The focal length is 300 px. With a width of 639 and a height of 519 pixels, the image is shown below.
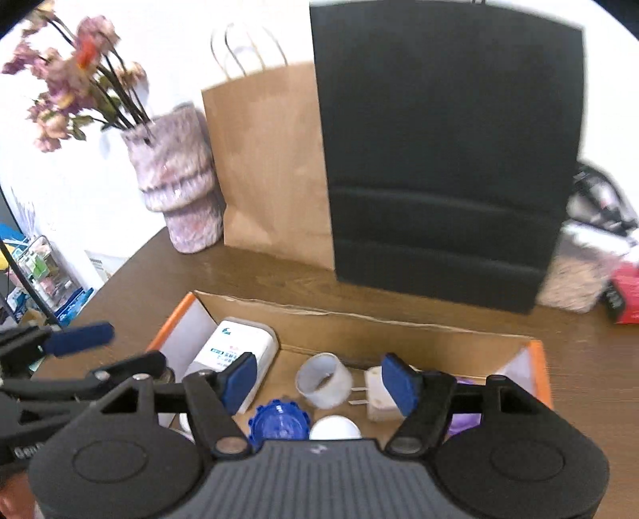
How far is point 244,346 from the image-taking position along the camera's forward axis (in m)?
0.27

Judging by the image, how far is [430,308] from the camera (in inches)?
13.11

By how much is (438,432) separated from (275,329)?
0.24m

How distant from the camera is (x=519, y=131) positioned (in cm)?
18.5

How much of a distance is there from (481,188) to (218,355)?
0.29 meters

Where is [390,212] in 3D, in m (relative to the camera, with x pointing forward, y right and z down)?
(0.295, 0.073, -0.079)

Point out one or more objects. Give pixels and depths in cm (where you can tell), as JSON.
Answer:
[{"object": "wooden table", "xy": [256, 276], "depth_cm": 41.0}, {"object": "white cap", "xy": [334, 429], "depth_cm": 22.2}, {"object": "white plug adapter", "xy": [374, 393], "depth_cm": 22.7}, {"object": "flower vase", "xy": [180, 188], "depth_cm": 39.3}, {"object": "white tissue pack", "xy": [230, 351]}, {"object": "open cardboard box", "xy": [399, 331], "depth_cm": 24.1}]

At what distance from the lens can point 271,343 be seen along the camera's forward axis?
0.28 meters

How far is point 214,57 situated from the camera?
0.32 metres

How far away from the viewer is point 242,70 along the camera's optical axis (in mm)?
325

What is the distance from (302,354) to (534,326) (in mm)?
270

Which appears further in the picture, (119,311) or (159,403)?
(119,311)

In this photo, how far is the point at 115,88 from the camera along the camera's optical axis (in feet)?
0.90

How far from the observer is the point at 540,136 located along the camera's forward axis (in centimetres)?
17.7

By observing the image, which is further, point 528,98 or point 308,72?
point 308,72

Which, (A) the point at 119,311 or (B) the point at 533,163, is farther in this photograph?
(A) the point at 119,311

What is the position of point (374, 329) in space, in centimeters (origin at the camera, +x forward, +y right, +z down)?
(24.8, 4.6, 3.5)

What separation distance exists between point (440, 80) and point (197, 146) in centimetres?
35.1
